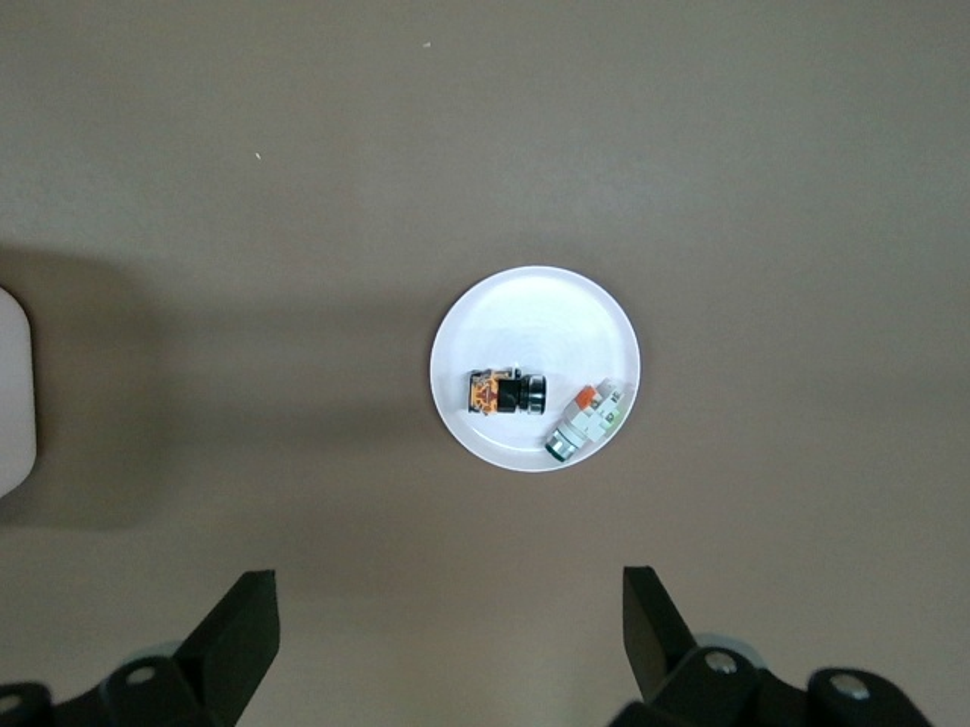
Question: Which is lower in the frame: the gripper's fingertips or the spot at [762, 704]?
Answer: The spot at [762, 704].

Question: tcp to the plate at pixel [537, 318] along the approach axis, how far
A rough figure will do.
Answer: Approximately 37 cm.

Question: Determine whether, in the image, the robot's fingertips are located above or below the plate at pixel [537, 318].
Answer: Below.

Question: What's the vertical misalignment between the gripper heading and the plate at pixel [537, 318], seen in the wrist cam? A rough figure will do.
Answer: 6 cm up.

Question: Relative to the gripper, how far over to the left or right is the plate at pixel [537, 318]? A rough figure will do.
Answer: 6 cm to the right.

